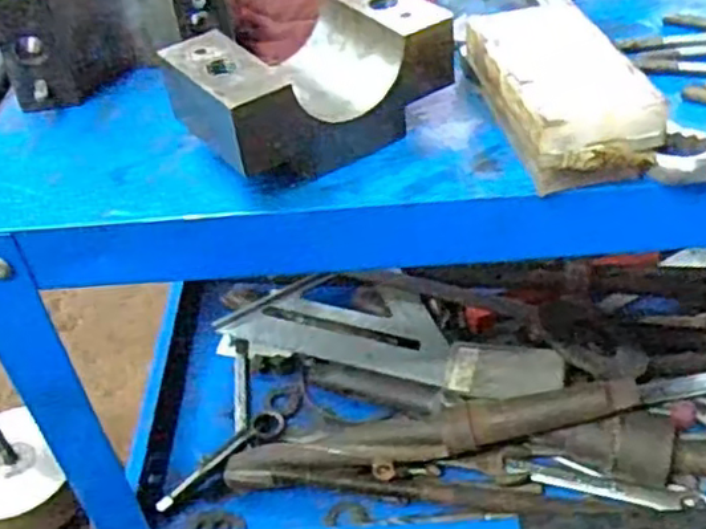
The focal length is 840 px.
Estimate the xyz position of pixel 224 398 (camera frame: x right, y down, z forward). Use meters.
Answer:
(-0.115, 0.121, 0.758)

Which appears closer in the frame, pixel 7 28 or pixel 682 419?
pixel 7 28

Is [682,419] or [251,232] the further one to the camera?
[682,419]

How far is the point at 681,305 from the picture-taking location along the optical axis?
2.445 feet

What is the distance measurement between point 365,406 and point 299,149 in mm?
384

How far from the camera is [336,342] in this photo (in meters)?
0.770

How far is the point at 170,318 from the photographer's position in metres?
0.795

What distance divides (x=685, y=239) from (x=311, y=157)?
185 millimetres

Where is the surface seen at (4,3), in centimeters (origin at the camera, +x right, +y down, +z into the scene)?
(-18.1, -13.6, 44.3)

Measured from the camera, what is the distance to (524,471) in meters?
0.659

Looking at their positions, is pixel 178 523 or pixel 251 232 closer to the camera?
pixel 251 232

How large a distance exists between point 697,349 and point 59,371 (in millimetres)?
520

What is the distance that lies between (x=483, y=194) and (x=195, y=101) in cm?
14.3

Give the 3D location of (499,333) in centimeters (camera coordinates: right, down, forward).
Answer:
(13.7, 6.4, 78.1)

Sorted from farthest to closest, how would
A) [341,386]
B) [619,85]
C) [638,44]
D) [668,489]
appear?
[341,386] > [668,489] > [638,44] > [619,85]

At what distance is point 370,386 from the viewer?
0.741 metres

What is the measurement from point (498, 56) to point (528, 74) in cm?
2.4

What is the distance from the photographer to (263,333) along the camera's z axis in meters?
0.779

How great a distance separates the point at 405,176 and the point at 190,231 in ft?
0.364

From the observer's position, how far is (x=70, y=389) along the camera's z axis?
1.575 ft

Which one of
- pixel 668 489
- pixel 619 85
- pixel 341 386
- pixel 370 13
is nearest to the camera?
pixel 619 85

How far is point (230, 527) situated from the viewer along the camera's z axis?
66.7 centimetres

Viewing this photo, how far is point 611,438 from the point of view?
2.061 ft
